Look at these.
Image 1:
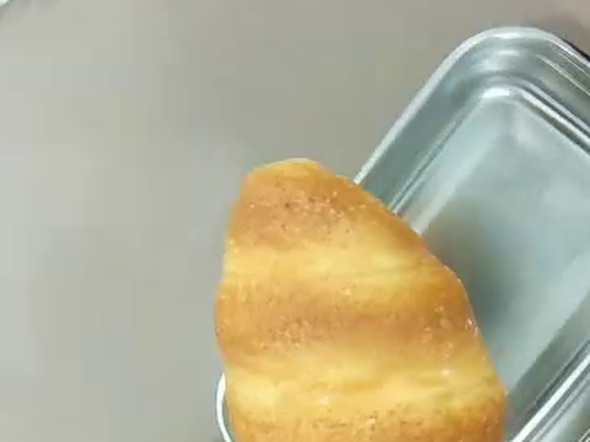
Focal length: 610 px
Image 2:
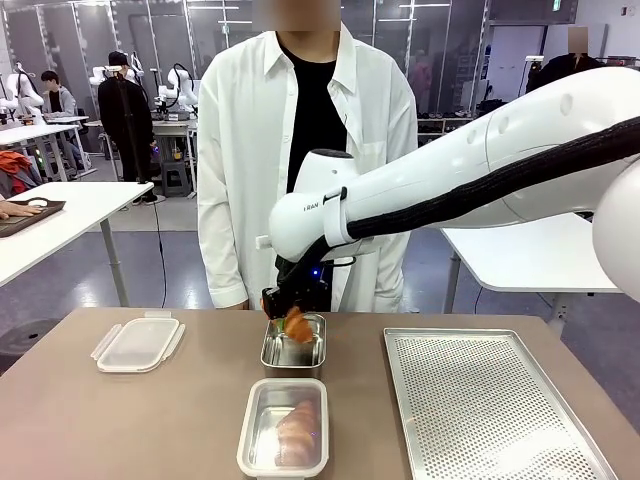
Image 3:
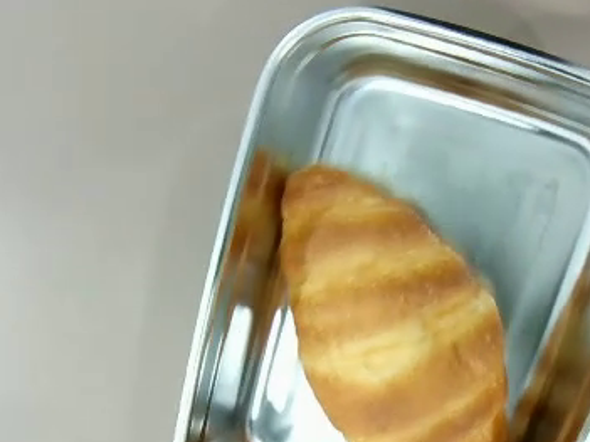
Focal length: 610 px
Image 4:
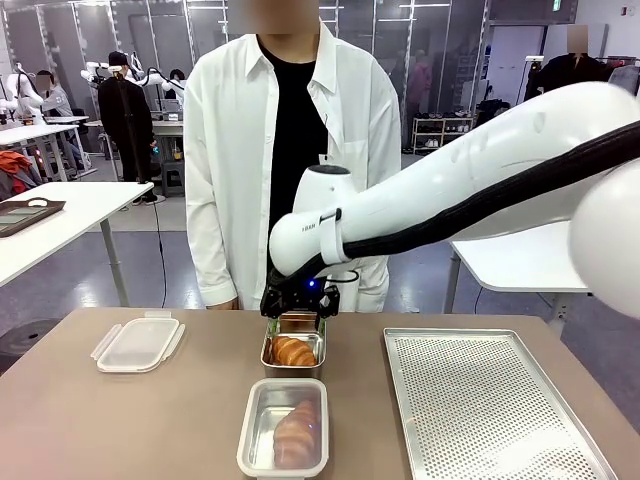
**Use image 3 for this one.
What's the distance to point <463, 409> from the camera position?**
around 180 mm

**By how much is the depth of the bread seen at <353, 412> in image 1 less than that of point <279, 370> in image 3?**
144 mm

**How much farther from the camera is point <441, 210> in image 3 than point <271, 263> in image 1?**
113 mm

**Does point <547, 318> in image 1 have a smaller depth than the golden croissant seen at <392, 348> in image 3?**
no

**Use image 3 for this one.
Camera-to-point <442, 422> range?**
around 180 mm

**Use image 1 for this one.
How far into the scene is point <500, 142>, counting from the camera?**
around 230 mm

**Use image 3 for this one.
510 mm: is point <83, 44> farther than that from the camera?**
no

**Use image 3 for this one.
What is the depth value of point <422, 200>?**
around 215 mm

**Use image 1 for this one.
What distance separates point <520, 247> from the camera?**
around 232 mm

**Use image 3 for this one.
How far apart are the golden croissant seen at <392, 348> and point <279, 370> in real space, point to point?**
around 71 mm

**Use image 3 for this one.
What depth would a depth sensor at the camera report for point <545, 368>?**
around 205 mm

